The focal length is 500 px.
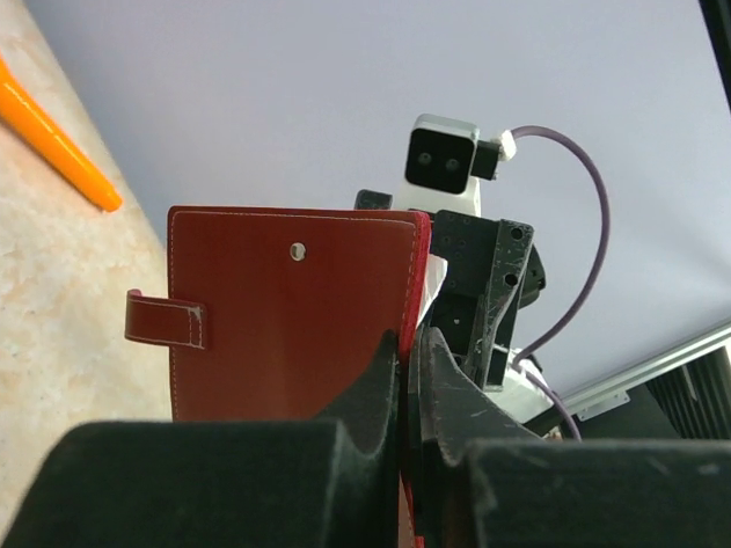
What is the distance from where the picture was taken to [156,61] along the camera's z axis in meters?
0.778

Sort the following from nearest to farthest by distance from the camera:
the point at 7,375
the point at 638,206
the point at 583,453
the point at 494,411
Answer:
the point at 583,453
the point at 494,411
the point at 7,375
the point at 638,206

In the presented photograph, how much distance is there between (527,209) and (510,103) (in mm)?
174

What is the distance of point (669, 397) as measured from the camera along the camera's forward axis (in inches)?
158.95

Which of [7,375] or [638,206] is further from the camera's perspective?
[638,206]

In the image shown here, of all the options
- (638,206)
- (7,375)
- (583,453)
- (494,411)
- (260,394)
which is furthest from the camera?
(638,206)

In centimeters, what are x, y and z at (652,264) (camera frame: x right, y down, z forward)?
(51.2, -1.7, 84.4)

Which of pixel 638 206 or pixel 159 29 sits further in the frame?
pixel 638 206

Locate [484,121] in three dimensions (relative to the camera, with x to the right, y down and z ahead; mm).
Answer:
(193, -246, 789)

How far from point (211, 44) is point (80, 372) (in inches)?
20.30

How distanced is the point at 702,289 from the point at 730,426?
12.324ft

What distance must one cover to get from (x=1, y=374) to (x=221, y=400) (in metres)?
0.342

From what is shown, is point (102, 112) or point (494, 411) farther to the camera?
point (102, 112)

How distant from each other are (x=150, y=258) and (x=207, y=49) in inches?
12.83

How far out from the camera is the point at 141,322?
179 millimetres

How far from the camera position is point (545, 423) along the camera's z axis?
22.78 inches

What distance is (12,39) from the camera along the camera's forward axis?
2.117ft

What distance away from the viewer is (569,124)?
31.00 inches

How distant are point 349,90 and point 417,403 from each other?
2.481 feet

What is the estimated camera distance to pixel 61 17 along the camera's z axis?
76.7 centimetres

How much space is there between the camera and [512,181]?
813 mm

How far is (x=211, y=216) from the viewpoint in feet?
0.567

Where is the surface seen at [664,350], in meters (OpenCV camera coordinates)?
(0.561, 0.144, 0.885)
